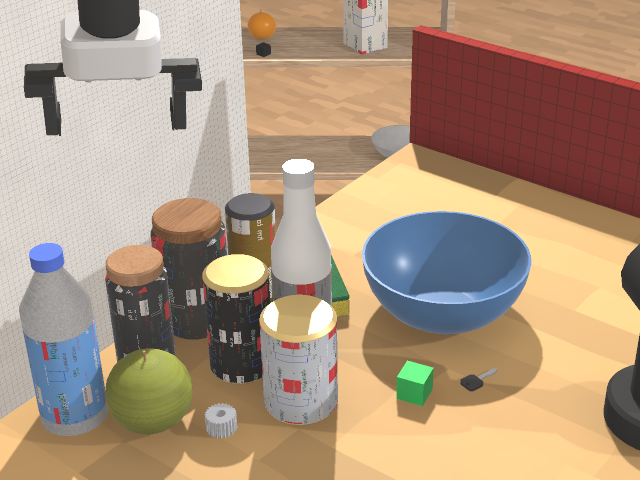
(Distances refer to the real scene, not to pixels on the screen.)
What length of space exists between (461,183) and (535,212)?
0.115 m

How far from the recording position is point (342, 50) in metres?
2.510

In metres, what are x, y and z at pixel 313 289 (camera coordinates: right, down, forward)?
(-0.006, 0.049, 1.114)

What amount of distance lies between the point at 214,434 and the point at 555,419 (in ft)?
1.095

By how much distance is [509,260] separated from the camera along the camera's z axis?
126.2 cm

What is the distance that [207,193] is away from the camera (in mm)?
1792

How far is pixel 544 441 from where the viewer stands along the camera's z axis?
1.080 m

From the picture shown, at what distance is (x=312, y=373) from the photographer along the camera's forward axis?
1.068 meters

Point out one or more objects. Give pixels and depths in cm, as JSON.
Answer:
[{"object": "block", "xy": [414, 383], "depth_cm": 111.5}, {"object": "gear", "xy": [221, 420], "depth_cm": 108.6}]

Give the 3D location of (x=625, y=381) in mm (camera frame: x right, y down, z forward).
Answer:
(298, 138, 1099)

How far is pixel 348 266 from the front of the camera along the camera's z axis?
4.392 feet

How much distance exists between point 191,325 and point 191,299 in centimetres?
3.4

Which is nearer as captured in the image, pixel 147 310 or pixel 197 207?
pixel 147 310

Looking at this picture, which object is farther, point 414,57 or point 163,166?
point 163,166

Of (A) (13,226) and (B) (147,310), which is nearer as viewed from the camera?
(B) (147,310)

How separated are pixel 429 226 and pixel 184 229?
0.996 feet

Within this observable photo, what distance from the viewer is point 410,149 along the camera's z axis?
158.3 centimetres

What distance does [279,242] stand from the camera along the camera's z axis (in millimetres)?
1101
